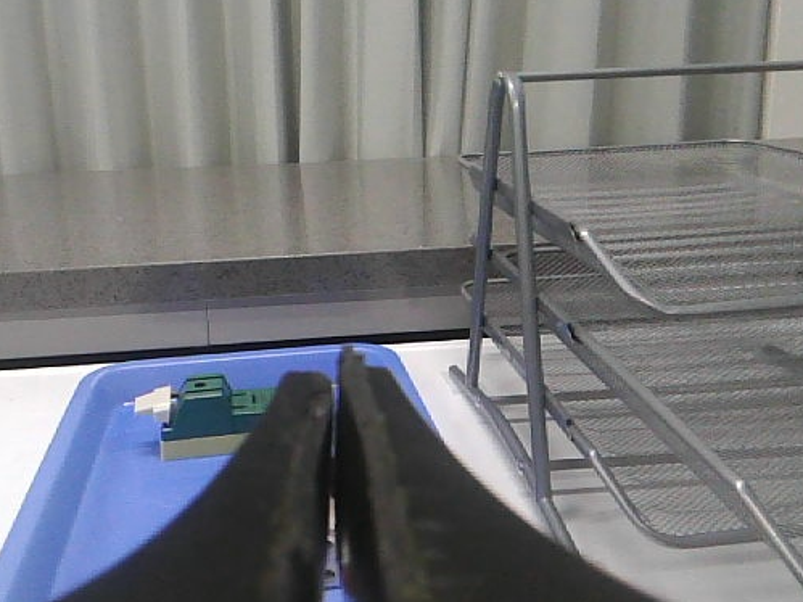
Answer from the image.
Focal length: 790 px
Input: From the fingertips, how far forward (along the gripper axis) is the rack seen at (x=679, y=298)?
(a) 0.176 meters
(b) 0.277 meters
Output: (b)
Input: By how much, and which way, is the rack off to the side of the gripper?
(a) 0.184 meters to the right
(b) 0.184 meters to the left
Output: (a)
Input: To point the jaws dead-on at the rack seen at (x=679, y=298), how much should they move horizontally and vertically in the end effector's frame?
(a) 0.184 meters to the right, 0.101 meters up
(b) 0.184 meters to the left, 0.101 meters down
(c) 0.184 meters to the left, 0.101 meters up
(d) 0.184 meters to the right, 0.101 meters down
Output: (d)
